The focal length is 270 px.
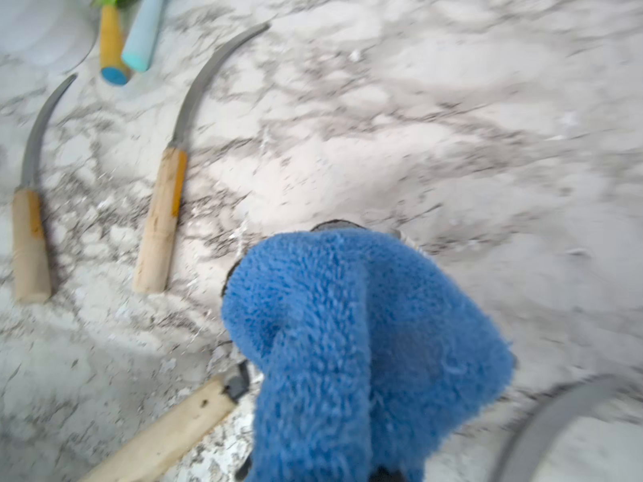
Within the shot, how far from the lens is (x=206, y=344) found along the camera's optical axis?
21.9cm

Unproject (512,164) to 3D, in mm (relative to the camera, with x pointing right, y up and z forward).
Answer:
(140, 52, 196)

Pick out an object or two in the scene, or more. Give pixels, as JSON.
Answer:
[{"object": "rag", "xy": [352, 333]}]

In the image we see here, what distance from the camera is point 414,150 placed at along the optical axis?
0.22m

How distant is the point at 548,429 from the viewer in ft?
0.51

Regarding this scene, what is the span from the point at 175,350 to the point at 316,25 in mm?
317

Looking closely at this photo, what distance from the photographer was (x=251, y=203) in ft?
0.79

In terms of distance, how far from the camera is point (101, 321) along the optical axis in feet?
0.82

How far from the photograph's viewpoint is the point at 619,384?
0.501 ft

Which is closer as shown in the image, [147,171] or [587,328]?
[587,328]

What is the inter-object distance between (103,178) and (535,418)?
42.3 cm

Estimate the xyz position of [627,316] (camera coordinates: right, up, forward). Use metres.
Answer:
(0.181, -0.042, 0.159)

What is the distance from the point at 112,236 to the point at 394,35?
0.33 metres

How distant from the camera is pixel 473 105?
0.702ft

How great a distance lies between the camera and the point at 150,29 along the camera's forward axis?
32.2 cm

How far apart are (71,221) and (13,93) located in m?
0.26

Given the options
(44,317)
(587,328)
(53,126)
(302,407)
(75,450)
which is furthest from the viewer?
(53,126)

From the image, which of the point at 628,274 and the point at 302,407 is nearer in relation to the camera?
the point at 302,407
